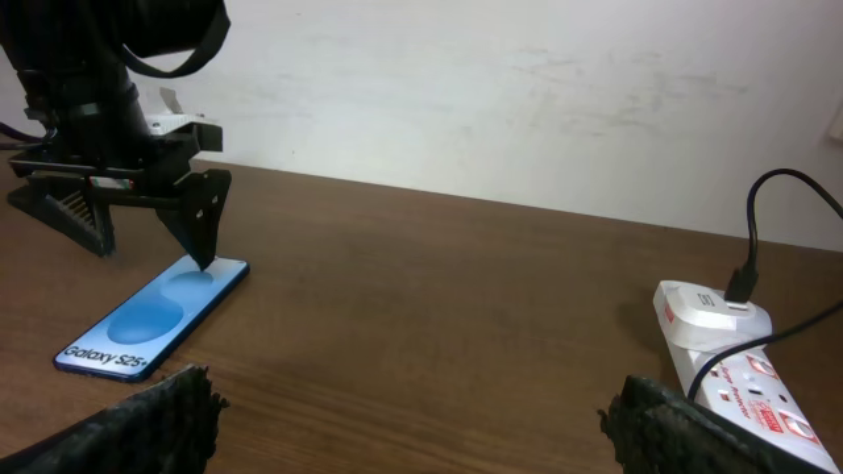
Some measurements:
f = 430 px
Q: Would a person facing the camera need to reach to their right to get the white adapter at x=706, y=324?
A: no
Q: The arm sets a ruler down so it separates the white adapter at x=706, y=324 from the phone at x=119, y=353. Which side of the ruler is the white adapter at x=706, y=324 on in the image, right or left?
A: right
